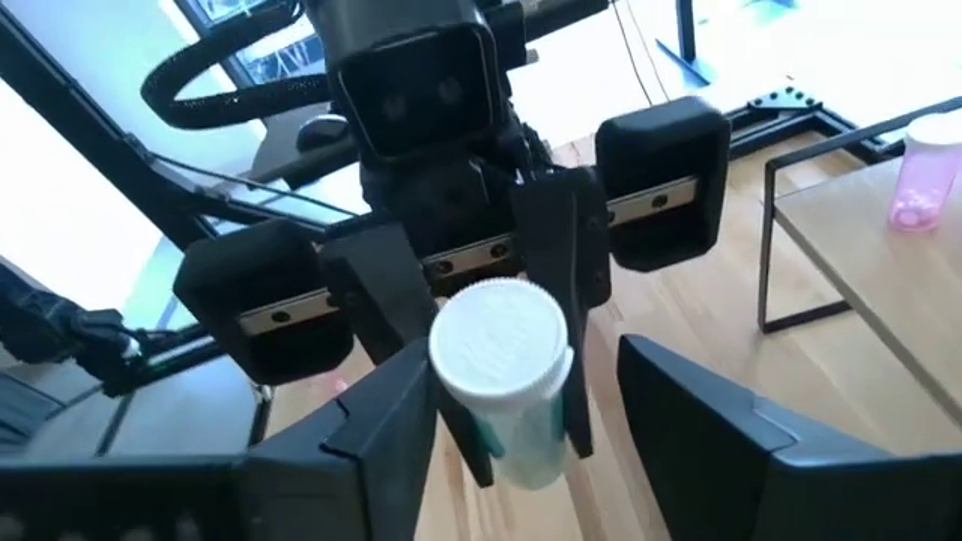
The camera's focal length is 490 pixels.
Question: Could you tell me the width of the white cap @ (x=499, y=350)?
Answer: 26mm

Question: quick check: the pink bottle @ (x=929, y=172) or the white cap @ (x=499, y=350) closer to cam?
Answer: the white cap

